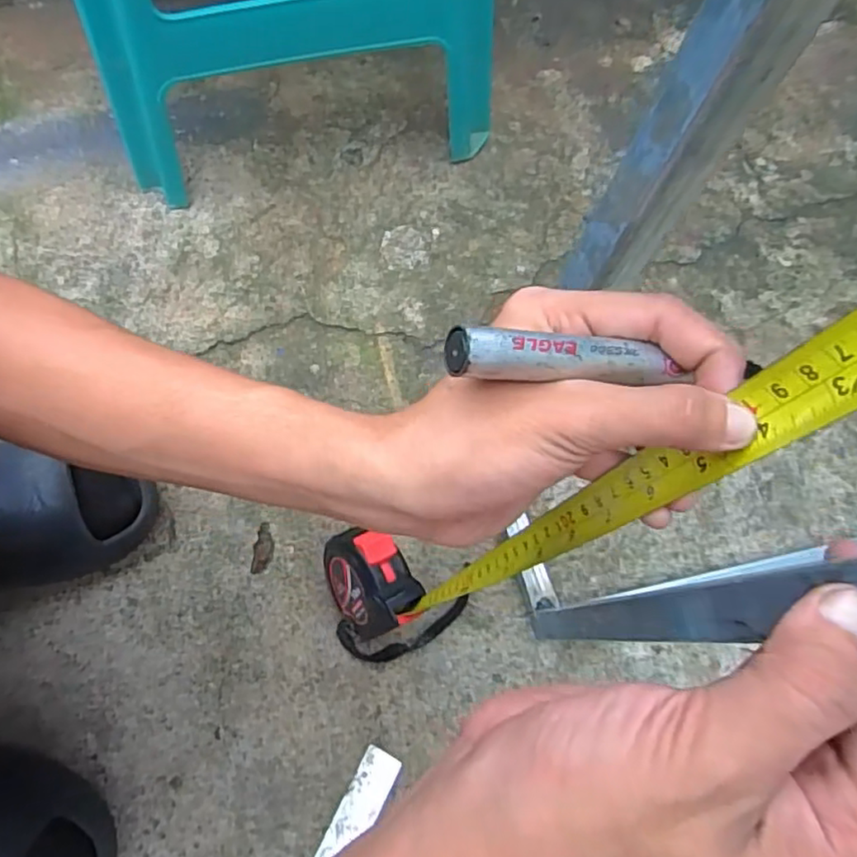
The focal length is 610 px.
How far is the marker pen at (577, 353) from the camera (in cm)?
20.4
